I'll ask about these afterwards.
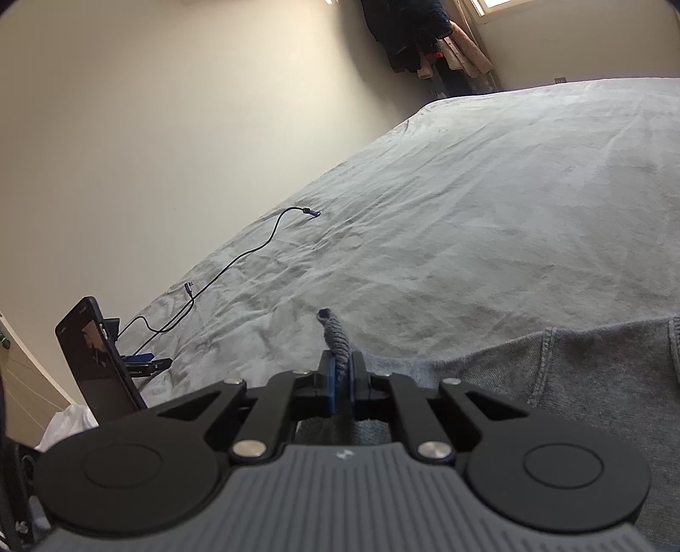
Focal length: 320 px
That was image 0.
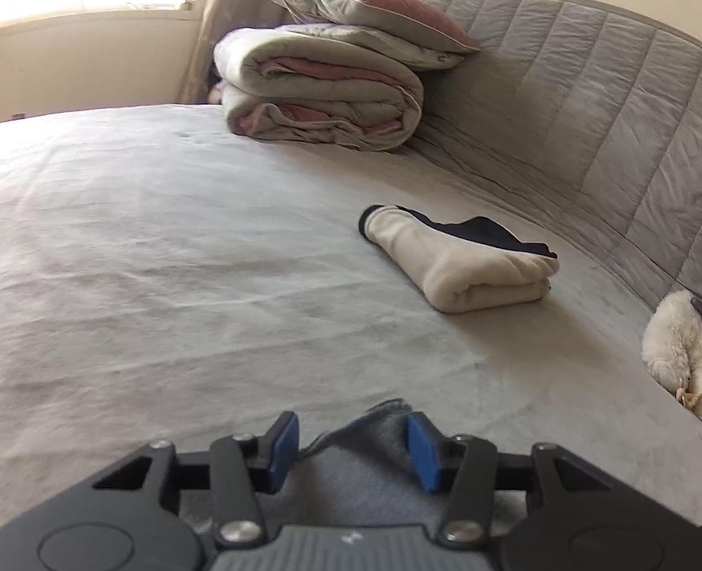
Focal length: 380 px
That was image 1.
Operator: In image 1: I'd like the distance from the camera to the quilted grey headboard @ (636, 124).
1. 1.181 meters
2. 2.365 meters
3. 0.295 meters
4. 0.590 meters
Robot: 4
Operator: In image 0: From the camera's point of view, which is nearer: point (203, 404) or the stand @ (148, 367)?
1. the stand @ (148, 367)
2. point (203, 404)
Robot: 2
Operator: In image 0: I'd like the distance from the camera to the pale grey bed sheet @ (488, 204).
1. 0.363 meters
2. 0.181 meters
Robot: 1
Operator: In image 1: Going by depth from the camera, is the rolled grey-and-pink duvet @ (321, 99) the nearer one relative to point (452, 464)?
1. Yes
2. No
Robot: 2
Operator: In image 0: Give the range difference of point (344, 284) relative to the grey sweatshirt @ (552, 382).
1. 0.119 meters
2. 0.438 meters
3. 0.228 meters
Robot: 3
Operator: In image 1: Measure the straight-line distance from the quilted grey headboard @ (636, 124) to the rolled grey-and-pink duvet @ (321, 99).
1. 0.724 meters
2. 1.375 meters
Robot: 1
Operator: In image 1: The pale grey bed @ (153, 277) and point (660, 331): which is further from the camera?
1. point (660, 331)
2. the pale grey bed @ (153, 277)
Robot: 1
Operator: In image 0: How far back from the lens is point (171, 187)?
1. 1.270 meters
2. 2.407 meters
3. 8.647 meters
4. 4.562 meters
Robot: 1
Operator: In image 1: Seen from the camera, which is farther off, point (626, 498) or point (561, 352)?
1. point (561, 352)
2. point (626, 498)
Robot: 1
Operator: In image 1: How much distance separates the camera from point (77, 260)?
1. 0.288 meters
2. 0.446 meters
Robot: 1
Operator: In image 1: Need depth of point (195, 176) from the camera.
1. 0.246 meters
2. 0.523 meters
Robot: 2
